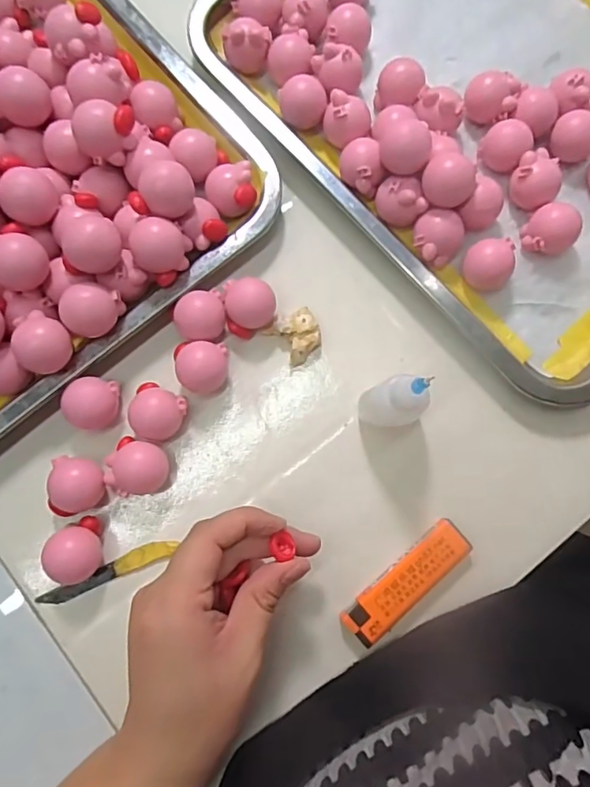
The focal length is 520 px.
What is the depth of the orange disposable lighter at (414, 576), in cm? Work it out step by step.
Endpoints: (352, 634), (459, 530)
Actual span ≈ 8.3 cm
Apparent span = √((459 − 352)² + (634 − 530)²) = 149 px
Distance = focal length × actual span / apparent span = 520 × 8.3 / 149 = 29.0 cm
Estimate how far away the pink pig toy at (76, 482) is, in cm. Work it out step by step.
Endpoints: (46, 485), (105, 485)
Actual span ≈ 3.3 cm
Apparent span = 105 − 46 = 59 px
Distance = focal length × actual span / apparent span = 520 × 3.3 / 59 = 29.1 cm
